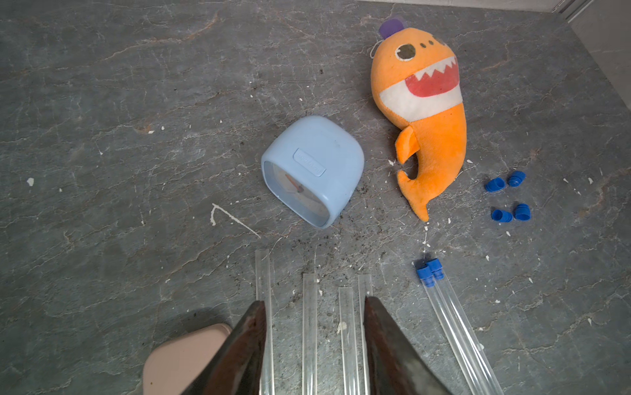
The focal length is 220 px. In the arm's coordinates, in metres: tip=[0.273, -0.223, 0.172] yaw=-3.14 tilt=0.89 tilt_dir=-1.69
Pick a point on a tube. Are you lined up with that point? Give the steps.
Tube: pixel (310, 288)
Spot straight below the gripper: (295, 300)
Error right in the image ≈ 0.016 m
Error up in the image ≈ 0.011 m
Image right, in the arm's axes = (cos(yaw), sin(yaw)) = (cos(-3.14), sin(-3.14)) = (-1.000, -0.002)
Image up, in the arm's axes = (-sin(yaw), cos(yaw)) = (0.002, -1.000)
Move = error right * image right + error up * image up = 0.016 * (-1.000, -0.002) + 0.011 * (0.002, -1.000) = (-0.016, -0.011) m
Goal = tip + move = (0.273, -0.223) + (-0.016, -0.011) = (0.257, -0.234) m
Distance to move = sqrt((-0.016)^2 + (-0.011)^2) = 0.019 m
Lined up (within 0.02 m)? 0.019 < 0.02, so yes
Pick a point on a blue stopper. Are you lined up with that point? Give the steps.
Blue stopper: pixel (500, 216)
Spot straight below the gripper: (295, 300)
Error right in the image ≈ 0.272 m
Error up in the image ≈ 0.094 m
Image right, in the arm's axes = (cos(yaw), sin(yaw)) = (cos(-3.14), sin(-3.14)) = (-1.000, -0.002)
Image up, in the arm's axes = (-sin(yaw), cos(yaw)) = (0.002, -1.000)
Move = error right * image right + error up * image up = 0.272 * (-1.000, -0.002) + 0.094 * (0.002, -1.000) = (-0.272, -0.095) m
Goal = tip + move = (0.273, -0.223) + (-0.272, -0.095) = (0.001, -0.318) m
Distance to move = sqrt((-0.272)^2 + (-0.095)^2) = 0.288 m
Lined up (within 0.02 m)? 0.288 >= 0.02, so no
